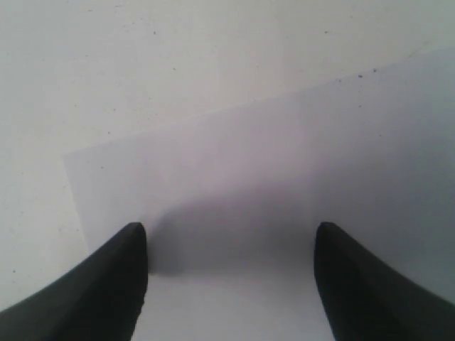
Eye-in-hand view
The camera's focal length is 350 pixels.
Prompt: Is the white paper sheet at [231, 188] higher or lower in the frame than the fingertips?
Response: Higher.

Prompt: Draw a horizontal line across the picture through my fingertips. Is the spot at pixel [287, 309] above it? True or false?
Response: False.

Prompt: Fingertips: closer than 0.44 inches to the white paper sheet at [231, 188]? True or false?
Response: False.

